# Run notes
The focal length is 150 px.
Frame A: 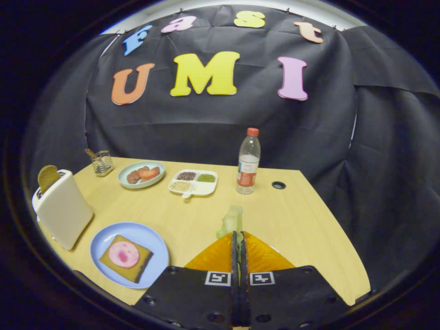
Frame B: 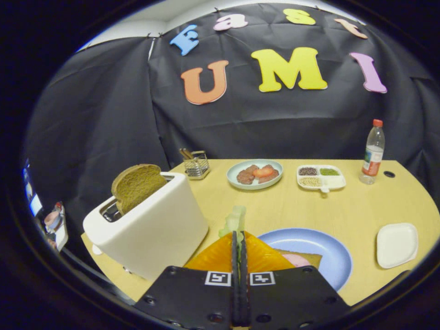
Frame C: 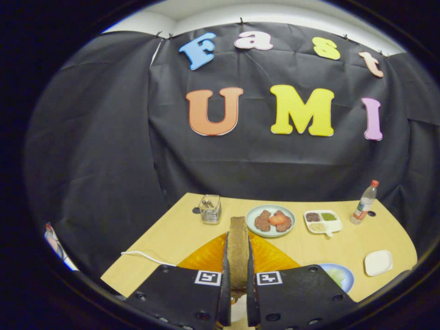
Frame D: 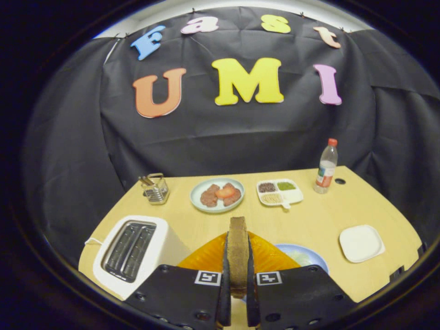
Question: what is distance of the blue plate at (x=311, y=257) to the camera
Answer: approximately 0.217m

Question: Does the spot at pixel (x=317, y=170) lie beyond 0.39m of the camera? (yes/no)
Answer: yes

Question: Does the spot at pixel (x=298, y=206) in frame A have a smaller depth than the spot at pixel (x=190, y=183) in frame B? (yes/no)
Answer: yes

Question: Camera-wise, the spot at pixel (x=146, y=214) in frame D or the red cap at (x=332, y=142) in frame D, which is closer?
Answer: the red cap at (x=332, y=142) in frame D

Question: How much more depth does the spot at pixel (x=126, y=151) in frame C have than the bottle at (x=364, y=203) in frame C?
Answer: approximately 0.360m

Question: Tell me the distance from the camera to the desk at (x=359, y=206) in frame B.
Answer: approximately 0.237m

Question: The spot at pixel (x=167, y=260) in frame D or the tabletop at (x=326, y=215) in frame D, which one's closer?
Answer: the spot at pixel (x=167, y=260) in frame D

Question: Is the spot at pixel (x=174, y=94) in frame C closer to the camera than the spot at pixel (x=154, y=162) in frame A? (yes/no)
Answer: no

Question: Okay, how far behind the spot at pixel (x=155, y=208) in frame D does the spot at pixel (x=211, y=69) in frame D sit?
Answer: approximately 0.119m

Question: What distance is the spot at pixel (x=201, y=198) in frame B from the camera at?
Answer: approximately 0.460m

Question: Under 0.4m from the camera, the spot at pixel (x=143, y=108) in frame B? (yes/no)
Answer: no

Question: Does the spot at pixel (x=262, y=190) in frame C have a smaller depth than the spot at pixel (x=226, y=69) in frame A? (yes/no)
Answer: no

